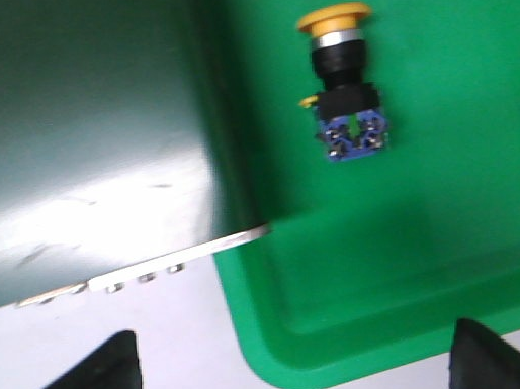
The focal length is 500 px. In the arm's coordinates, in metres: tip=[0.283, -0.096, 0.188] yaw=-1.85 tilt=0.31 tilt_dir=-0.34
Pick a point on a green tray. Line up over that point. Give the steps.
Green tray: at (483, 218)
Going straight down, the gripper lands at: (296, 268)
Error right in the image ~ 0.111 m
Error up in the image ~ 0.026 m
Image right, in the arm's axes = (cos(yaw), sin(yaw)) = (cos(-1.85), sin(-1.85)) = (-0.276, -0.961)
Image up, in the arm's axes = (-sin(yaw), cos(yaw)) = (0.961, -0.276)
Move = error right * image right + error up * image up = 0.111 * (-0.276, -0.961) + 0.026 * (0.961, -0.276) = (-0.006, -0.114) m
Target = tip + move = (0.283, -0.096) + (-0.006, -0.114) = (0.277, -0.210) m
Distance to move = sqrt((-0.006)**2 + (-0.114)**2) = 0.114 m
Lined up to begin with (within 0.02 m)? 0.114 >= 0.02, so no
